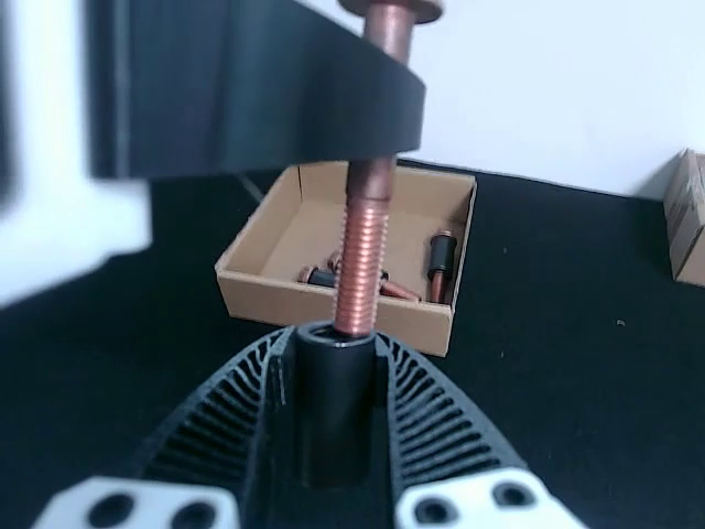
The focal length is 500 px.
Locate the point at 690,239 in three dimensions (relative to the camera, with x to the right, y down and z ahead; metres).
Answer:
(0.232, -0.018, 0.357)

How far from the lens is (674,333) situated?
330 mm

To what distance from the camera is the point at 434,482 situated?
82 millimetres

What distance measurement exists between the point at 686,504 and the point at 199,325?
0.987ft

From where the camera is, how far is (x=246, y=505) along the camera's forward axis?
7.8 cm

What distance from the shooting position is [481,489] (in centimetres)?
7.6

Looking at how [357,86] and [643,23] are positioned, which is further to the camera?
[643,23]

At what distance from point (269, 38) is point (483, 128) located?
1.434 feet

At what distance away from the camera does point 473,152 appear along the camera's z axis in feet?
1.591

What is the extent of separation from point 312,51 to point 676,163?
47.1cm

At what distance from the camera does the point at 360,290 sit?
11.7cm

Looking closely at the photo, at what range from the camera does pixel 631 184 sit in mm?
458

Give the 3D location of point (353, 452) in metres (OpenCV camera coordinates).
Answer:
(-0.003, 0.045, 0.120)

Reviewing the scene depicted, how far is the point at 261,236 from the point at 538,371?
217mm

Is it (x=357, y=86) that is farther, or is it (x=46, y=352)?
(x=46, y=352)

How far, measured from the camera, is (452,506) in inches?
2.91

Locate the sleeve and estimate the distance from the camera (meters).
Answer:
(331,408), 0.116 meters
